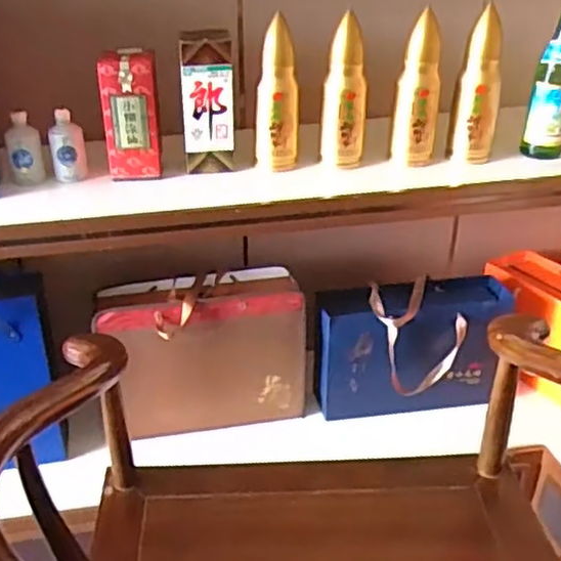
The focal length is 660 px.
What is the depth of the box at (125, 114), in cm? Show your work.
Endpoints: (123, 48), (135, 179)
Real span ≈ 21.1 cm
Apparent span = √((135 − 123)² + (179 − 48)²) = 132 px
Depth = focal length × real span ÷ apparent span = 660 × 21.1 ÷ 132 = 105.5 cm
